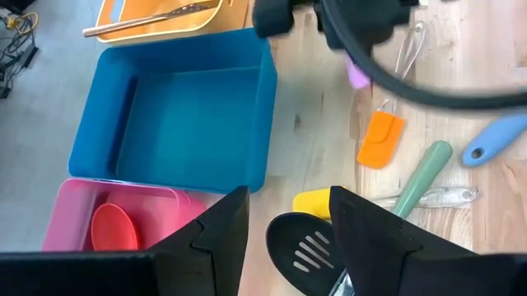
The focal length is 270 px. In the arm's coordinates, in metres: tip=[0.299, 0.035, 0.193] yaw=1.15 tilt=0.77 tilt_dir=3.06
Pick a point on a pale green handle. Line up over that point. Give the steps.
Pale green handle: pixel (438, 154)
Spot straight below the gripper: (334, 231)
Gap right in the image ≈ 0.106 m
Gap up in the image ≈ 0.065 m
Image right, in the arm's axes = (cos(yaw), sin(yaw)) = (cos(1.15), sin(1.15)) = (0.408, 0.913)
Image up, in the arm's axes = (-sin(yaw), cos(yaw)) = (-0.913, 0.408)
Move = gap right * image right + gap up * image up = 0.106 * (0.408, 0.913) + 0.065 * (-0.913, 0.408) = (-0.016, 0.123) m
New position = tip + move = (0.299, 0.035) + (-0.016, 0.123) = (0.283, 0.158) m
Distance to move = sqrt((-0.016)^2 + 0.123^2) = 0.124 m
Lined up to begin with (within 0.02 m)? 0.124 >= 0.02, so no
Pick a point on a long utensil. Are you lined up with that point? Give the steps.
Long utensil: pixel (170, 16)
Spot straight below the gripper: (334, 231)
Gap right in the image ≈ -0.192 m
Gap up in the image ≈ 0.294 m
Image right, in the arm's axes = (cos(yaw), sin(yaw)) = (cos(1.15), sin(1.15)) = (0.408, 0.913)
Image up, in the arm's axes = (-sin(yaw), cos(yaw)) = (-0.913, 0.408)
Move = gap right * image right + gap up * image up = -0.192 * (0.408, 0.913) + 0.294 * (-0.913, 0.408) = (-0.347, -0.055) m
New position = tip + move = (0.299, 0.035) + (-0.347, -0.055) = (-0.048, -0.020) m
Distance to move = sqrt((-0.347)^2 + (-0.055)^2) = 0.351 m
Lined up (within 0.02 m)? 0.351 >= 0.02, so no
